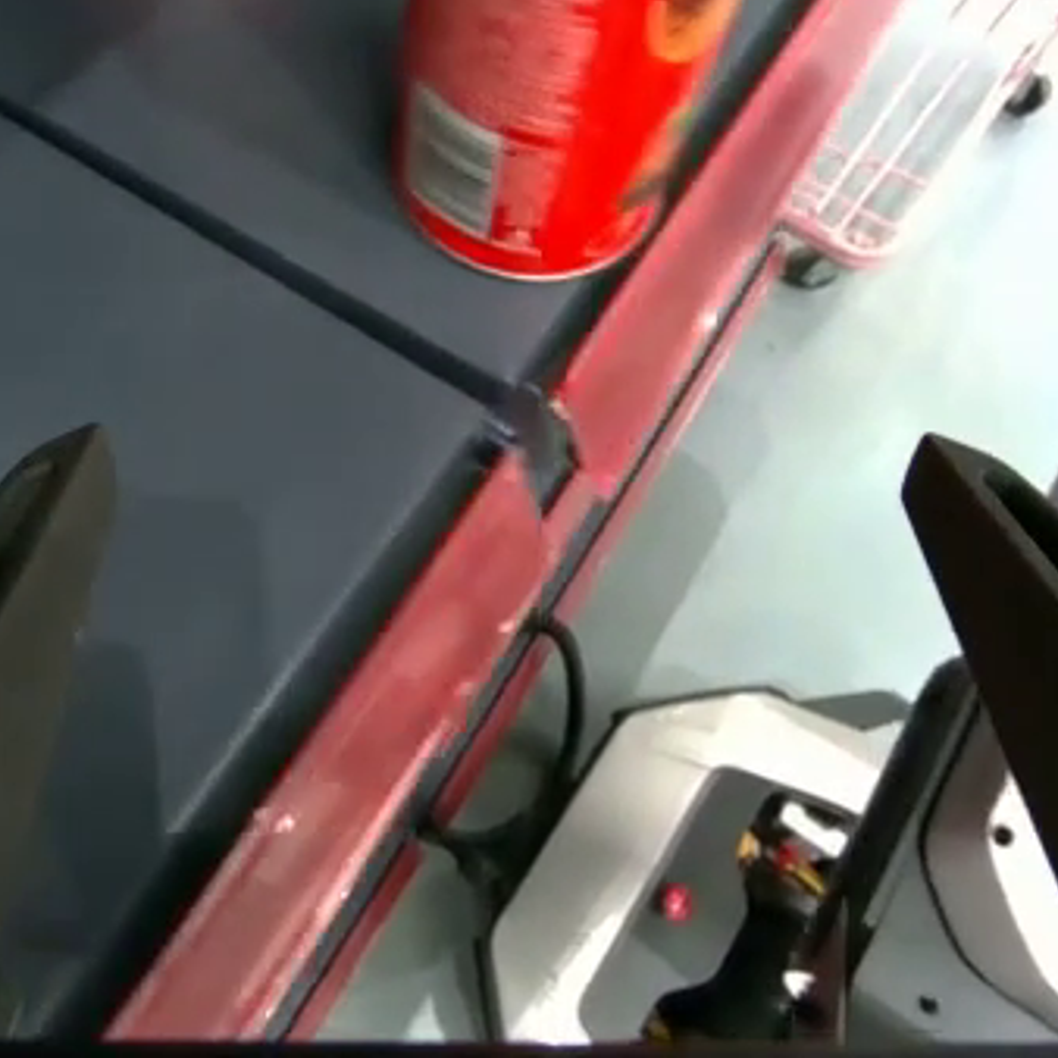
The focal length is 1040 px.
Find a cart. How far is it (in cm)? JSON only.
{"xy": [953, 76], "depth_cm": 164.8}
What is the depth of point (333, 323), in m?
0.239
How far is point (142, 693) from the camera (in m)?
0.202
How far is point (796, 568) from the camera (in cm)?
129.1
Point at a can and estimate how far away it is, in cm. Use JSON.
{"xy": [571, 23], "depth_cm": 18.6}
